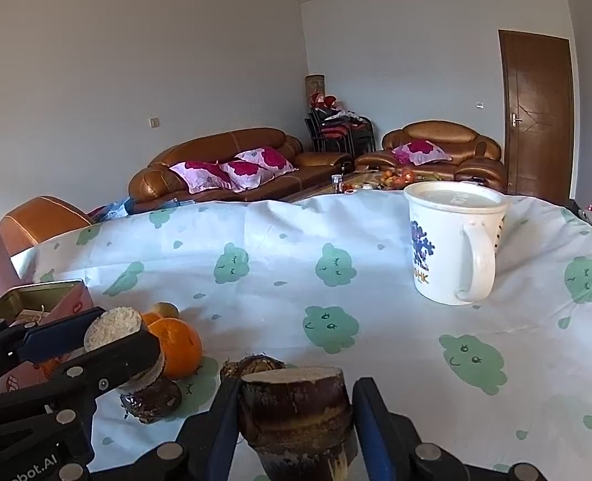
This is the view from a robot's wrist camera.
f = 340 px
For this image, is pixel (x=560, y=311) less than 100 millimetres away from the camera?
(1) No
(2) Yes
1
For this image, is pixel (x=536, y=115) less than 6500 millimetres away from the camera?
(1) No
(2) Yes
2
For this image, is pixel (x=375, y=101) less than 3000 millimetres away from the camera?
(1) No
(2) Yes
1
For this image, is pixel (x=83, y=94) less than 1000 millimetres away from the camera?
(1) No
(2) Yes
1
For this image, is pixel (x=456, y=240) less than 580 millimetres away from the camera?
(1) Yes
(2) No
1
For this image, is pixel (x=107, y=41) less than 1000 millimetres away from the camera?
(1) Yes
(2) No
2
